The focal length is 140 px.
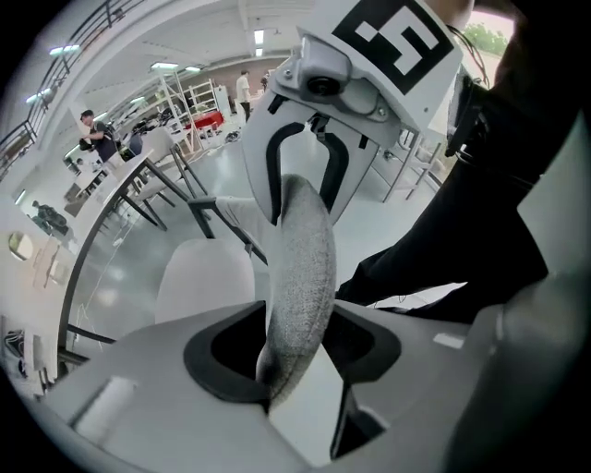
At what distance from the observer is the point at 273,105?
0.240 feet

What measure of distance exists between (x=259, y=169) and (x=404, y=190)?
1.847 metres

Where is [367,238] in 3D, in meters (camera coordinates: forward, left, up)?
(1.005, -0.601, -0.036)

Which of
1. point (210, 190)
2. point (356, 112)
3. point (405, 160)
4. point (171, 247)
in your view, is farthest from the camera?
point (210, 190)

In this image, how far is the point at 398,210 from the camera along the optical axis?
114.4 cm

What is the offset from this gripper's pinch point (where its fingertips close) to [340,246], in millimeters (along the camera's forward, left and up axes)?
(880, -355, -35)

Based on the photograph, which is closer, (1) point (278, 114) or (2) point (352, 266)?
(1) point (278, 114)

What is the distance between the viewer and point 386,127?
0.258 feet

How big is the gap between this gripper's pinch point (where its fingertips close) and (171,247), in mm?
1423

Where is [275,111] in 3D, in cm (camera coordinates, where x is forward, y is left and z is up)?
(7.6, 1.0, 8.4)

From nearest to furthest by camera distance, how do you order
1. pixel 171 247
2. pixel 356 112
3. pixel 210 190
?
pixel 356 112 → pixel 171 247 → pixel 210 190

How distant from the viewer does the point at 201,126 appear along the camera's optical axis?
2233mm

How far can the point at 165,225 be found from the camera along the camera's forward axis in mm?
1109

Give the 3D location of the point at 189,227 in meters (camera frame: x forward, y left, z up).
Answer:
(1.134, 0.948, 0.061)

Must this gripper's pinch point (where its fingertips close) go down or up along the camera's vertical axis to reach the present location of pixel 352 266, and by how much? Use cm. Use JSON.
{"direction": "down", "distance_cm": 17.3}

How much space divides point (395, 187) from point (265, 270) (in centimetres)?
131.1

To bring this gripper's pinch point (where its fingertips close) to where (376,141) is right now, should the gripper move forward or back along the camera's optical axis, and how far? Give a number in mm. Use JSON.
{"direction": "back", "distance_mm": 23}

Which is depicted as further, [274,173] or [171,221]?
[171,221]

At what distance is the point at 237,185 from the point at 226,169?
44.7cm

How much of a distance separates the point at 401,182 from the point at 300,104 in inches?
59.18

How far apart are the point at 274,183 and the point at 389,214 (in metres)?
1.370

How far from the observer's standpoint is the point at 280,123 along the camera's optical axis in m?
0.079

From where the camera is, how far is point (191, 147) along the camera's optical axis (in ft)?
7.022

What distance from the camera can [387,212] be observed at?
112.7 centimetres

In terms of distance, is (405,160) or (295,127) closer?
(295,127)

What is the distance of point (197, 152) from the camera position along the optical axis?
84.44 inches

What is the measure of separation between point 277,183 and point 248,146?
35 millimetres
